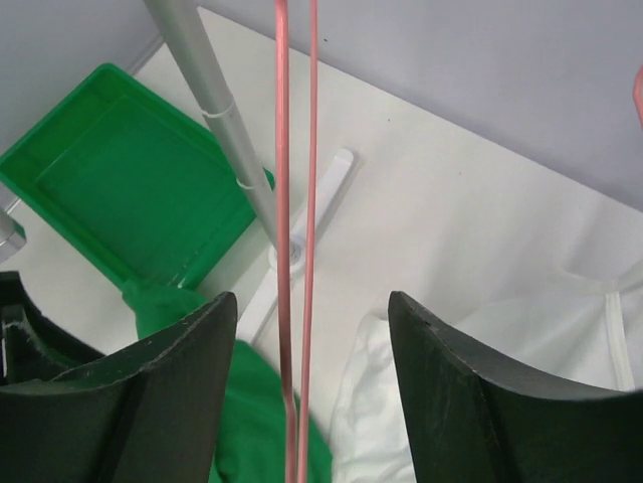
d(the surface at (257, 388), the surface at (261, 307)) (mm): 104
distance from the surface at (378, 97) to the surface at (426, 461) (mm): 628
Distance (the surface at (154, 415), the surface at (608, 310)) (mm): 259
